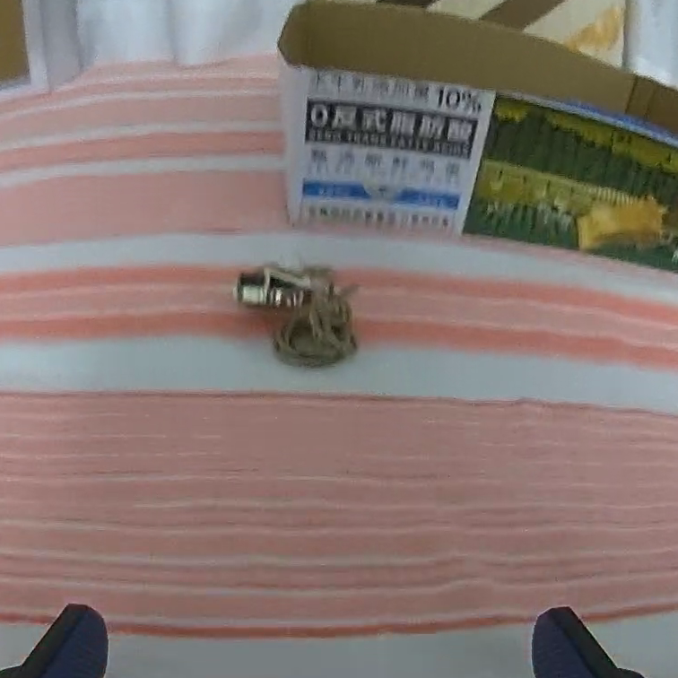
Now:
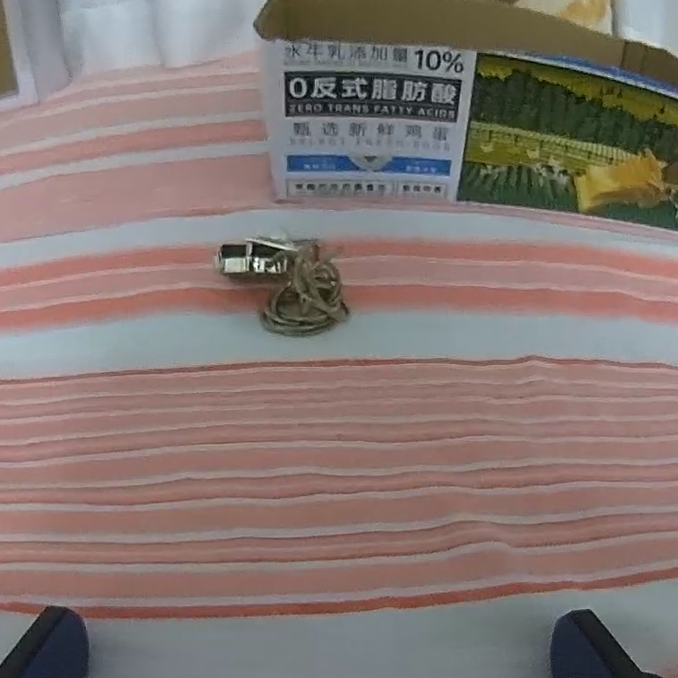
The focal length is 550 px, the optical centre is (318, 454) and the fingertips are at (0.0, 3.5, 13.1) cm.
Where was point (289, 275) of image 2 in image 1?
[304, 309]
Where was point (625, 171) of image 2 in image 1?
[627, 215]
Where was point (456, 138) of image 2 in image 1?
[468, 174]
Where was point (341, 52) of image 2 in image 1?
[364, 84]
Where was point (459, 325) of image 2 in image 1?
[459, 365]
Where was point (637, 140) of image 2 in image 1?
[641, 186]
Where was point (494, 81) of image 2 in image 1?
[509, 122]
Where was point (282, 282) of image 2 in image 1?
[296, 314]
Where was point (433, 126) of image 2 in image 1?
[446, 161]
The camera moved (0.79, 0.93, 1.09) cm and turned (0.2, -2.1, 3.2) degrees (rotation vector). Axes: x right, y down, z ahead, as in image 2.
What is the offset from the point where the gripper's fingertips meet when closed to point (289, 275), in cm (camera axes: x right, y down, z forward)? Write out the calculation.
Match in image 1: (304, 309)
Lens distortion: too large to triangulate
Depth by eye ≈ 17.0 cm
Right of the camera ≈ -0.9 cm
Down from the camera ≈ -5.7 cm
Offset = (right, down, depth) - fingertips = (-0.9, -5.7, 17.0) - (0.0, 3.5, 13.1) = (-0.9, -9.2, 3.9) cm
Between the fingers? no
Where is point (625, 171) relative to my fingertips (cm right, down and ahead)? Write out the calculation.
Match in image 1: (627, 215)
Lens distortion: too large to triangulate
Depth by eye ≈ 21.7 cm
Right of the camera ≈ 15.3 cm
Down from the camera ≈ -14.1 cm
Offset = (right, down, depth) - fingertips = (15.3, -14.1, 21.7) - (0.0, 3.5, 13.1) = (15.3, -17.6, 8.6) cm
Between the fingers? no
